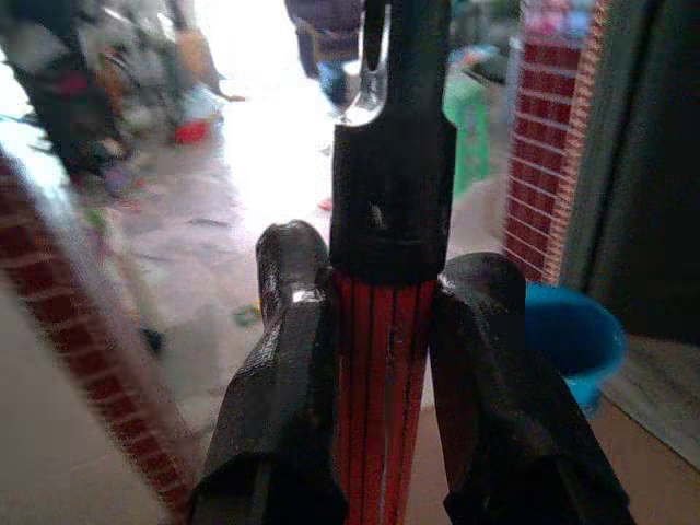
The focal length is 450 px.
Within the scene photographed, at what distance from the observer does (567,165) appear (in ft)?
2.819

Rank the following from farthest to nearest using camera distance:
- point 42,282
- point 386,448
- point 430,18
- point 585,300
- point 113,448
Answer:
point 585,300, point 113,448, point 42,282, point 386,448, point 430,18

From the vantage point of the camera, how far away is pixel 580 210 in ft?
3.071

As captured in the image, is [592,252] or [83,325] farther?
[592,252]

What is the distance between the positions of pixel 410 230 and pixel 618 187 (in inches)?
39.09

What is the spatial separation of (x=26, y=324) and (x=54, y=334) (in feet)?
0.116

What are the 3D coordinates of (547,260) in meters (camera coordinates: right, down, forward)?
(0.431, 0.000, 0.987)

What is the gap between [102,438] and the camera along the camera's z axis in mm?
671

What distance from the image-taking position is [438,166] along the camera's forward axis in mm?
75

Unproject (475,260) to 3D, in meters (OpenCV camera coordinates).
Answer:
(0.030, 0.000, 0.110)

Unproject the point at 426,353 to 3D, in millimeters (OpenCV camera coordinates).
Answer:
(16, 20, 97)

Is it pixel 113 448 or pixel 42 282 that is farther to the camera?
pixel 113 448

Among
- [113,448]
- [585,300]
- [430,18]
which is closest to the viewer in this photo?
[430,18]

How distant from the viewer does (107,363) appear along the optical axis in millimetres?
609

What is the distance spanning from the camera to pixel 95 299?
59.1 cm

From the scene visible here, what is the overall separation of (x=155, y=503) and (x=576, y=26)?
1.093 metres

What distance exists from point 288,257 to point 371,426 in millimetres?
43

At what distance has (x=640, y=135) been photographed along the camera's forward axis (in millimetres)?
836

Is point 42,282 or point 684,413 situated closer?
point 42,282

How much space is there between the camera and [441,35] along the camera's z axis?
68 mm

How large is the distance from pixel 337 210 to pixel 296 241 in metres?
0.026

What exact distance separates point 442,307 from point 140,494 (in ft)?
2.833

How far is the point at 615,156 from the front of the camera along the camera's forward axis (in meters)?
0.883
